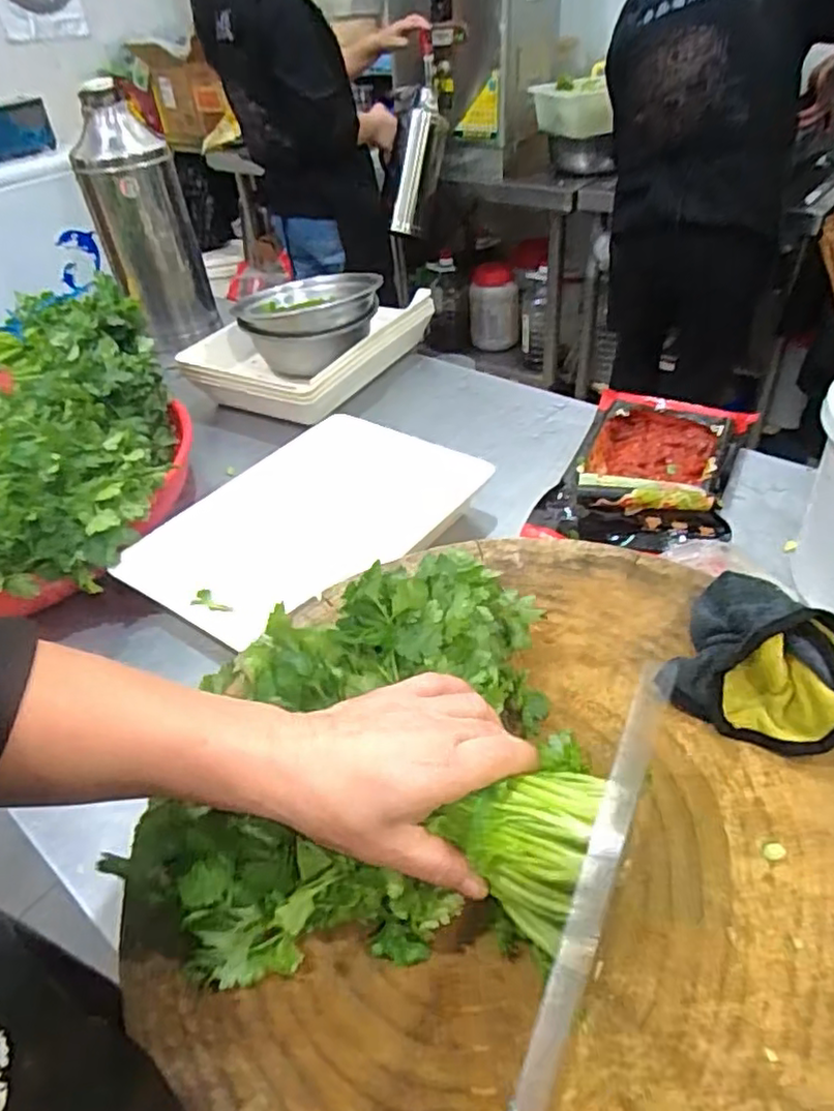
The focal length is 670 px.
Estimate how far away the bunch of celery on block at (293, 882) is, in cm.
37.6
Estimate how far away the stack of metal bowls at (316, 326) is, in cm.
99.9
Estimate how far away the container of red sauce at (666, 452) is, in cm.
75.6
